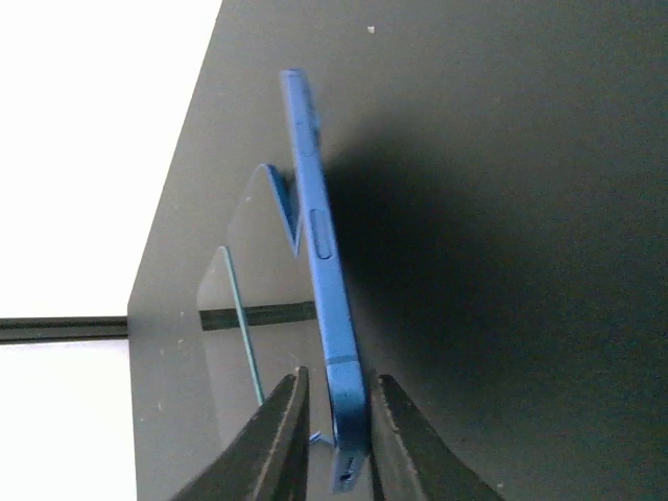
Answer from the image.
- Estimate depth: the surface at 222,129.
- roughly 32.4 centimetres
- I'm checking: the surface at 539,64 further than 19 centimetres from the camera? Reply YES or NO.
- NO
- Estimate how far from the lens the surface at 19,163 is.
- roughly 41.4 centimetres
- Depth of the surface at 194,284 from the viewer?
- roughly 36.2 centimetres
